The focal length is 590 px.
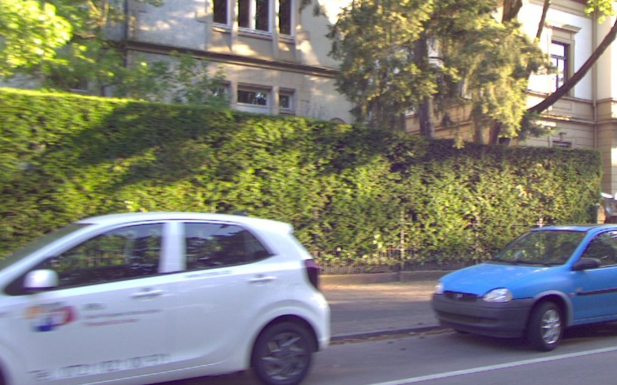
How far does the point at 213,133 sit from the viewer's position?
36.2ft

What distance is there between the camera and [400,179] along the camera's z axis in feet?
42.1

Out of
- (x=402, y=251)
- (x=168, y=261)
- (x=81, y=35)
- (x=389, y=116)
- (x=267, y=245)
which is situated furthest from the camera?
(x=389, y=116)

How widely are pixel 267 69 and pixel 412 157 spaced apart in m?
6.40

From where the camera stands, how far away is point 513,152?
47.1ft

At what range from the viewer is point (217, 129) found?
11.0 meters

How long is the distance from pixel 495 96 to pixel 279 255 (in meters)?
7.50

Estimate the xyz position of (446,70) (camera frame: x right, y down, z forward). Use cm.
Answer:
(306, -260, 1288)

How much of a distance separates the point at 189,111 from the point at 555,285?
22.6 ft

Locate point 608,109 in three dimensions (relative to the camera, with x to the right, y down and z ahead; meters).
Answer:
(12.38, -3.28, 23.44)

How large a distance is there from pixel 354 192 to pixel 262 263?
7.33 metres

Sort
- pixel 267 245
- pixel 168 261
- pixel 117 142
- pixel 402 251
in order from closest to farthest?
pixel 168 261 → pixel 267 245 → pixel 117 142 → pixel 402 251

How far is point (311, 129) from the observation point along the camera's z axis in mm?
12125

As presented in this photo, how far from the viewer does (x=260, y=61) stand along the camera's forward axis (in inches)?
689

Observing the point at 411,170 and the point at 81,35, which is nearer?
the point at 81,35

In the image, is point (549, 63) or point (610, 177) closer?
point (549, 63)

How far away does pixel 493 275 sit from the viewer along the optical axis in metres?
6.65

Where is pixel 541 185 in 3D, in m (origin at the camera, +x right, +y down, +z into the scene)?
(5.99, -0.16, 14.74)

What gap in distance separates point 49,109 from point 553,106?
64.3ft

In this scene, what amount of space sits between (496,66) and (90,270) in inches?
369

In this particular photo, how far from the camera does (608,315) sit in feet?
25.3

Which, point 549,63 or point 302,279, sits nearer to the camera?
point 302,279

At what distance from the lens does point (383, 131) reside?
1286 centimetres
